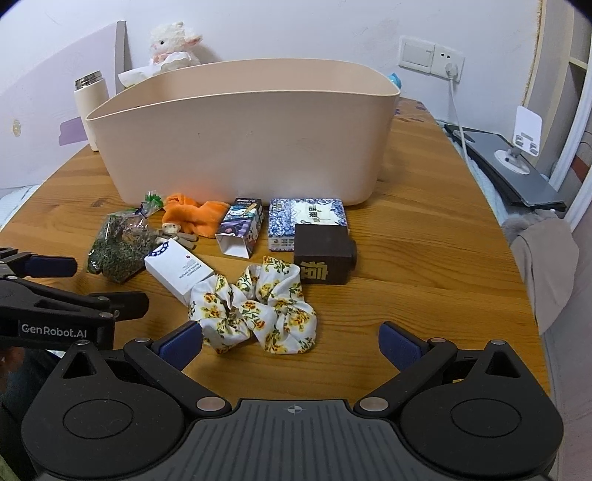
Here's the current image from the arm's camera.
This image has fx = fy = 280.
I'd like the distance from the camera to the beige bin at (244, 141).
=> About 19.7 centimeters.
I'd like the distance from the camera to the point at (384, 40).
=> About 49.4 centimeters.
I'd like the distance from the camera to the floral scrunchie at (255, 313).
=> About 16.0 centimeters.
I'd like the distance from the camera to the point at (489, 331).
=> About 17.3 centimeters.
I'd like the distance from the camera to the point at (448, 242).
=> About 23.8 centimeters.
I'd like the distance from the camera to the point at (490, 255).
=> About 22.7 centimeters.
